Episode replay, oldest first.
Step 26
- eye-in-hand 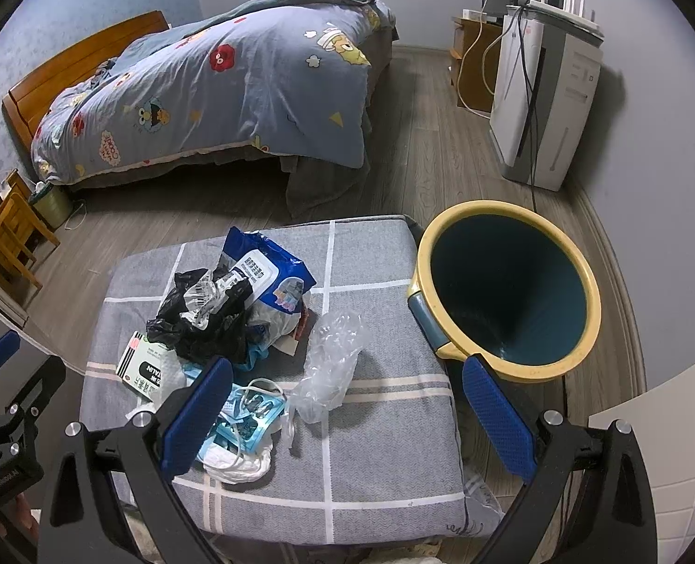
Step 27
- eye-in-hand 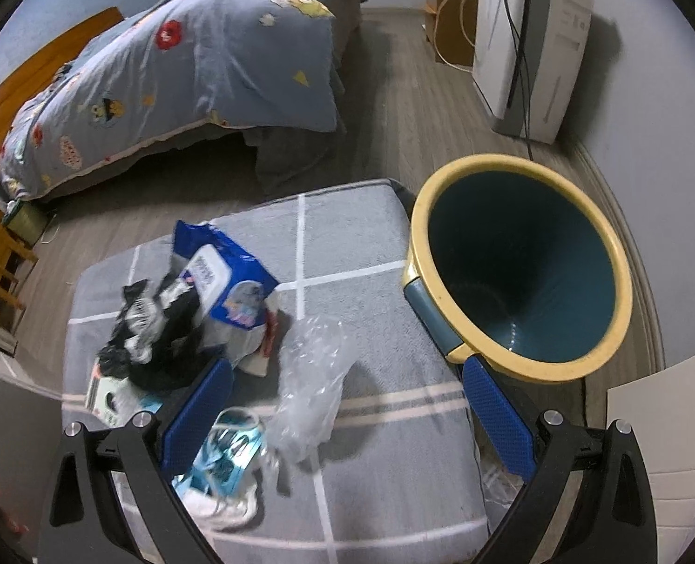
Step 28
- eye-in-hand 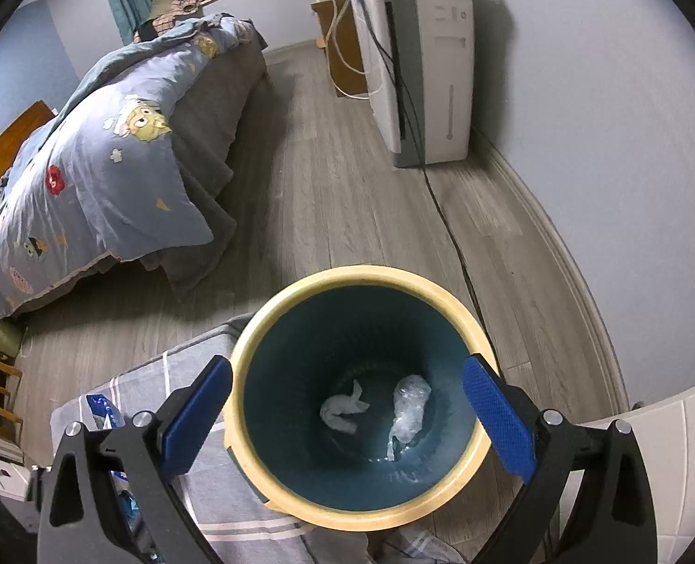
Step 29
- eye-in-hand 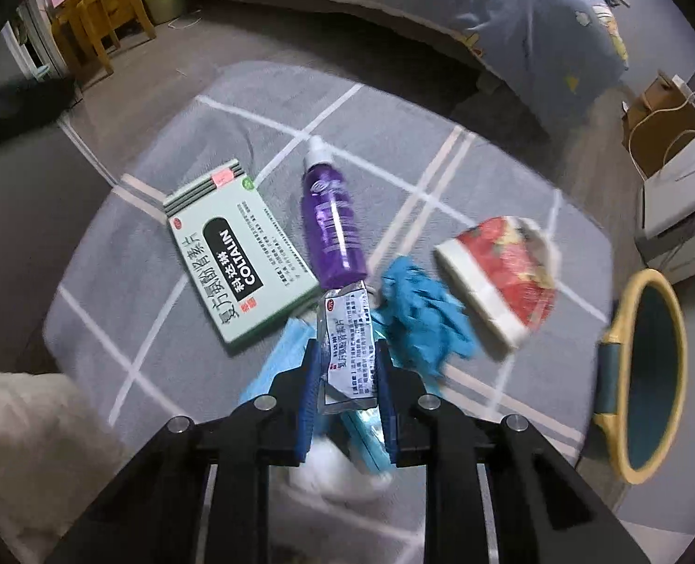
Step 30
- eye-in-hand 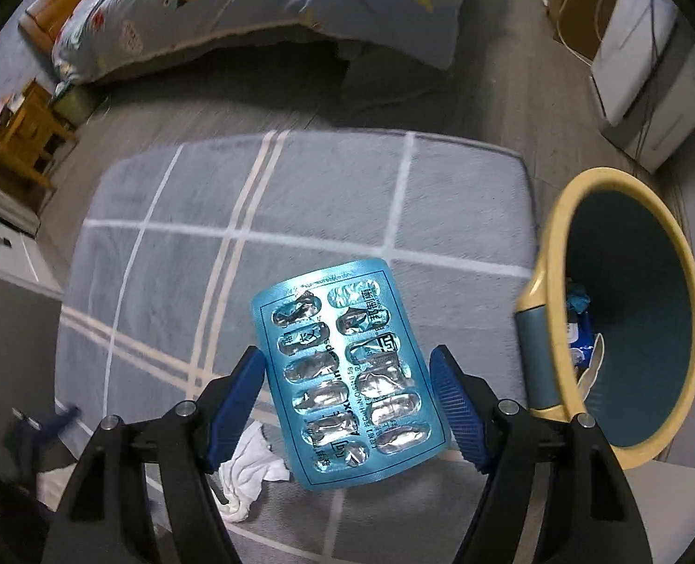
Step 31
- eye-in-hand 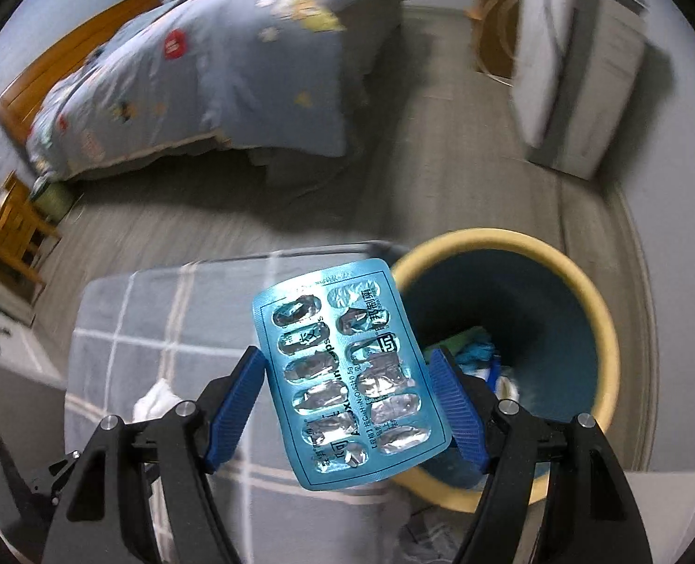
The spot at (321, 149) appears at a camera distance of 494 mm.
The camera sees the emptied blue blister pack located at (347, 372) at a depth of 112 mm.
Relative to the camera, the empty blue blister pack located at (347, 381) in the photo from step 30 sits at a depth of 110 mm.
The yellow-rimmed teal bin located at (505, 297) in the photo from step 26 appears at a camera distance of 470 mm.
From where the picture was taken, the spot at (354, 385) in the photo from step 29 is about 107 mm away.
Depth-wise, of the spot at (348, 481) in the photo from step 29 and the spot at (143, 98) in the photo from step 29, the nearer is the spot at (348, 481) in the photo from step 29.
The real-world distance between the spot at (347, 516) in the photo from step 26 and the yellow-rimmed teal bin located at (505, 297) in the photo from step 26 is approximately 439 mm.
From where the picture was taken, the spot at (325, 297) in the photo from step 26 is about 341 mm away.
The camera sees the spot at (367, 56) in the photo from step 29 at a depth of 623 mm.
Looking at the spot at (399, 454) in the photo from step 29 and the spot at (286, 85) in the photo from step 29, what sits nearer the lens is the spot at (399, 454) in the photo from step 29.
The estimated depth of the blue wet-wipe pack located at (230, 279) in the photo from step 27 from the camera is 199 mm.
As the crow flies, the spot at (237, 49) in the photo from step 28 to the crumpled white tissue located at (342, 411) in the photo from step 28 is 1510 mm.
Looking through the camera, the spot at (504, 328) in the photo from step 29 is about 176 mm away.
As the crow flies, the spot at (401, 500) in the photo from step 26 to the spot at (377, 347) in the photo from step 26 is 164 mm.
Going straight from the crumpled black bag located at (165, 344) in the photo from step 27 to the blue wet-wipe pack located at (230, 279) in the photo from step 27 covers 69 mm.
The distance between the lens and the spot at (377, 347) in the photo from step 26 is 300 mm.
